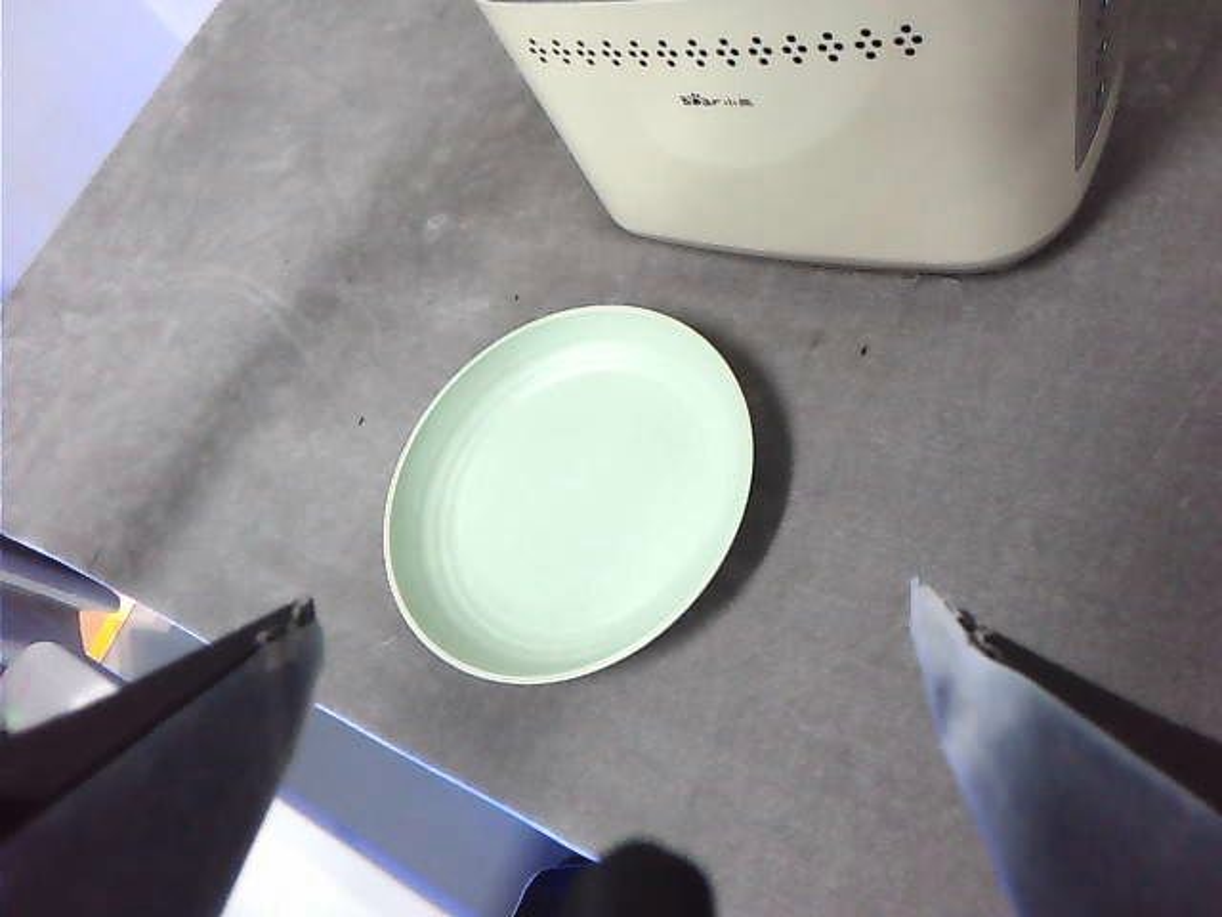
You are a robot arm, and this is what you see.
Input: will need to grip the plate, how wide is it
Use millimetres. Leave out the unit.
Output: 195
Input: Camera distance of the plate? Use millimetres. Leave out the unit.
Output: 430
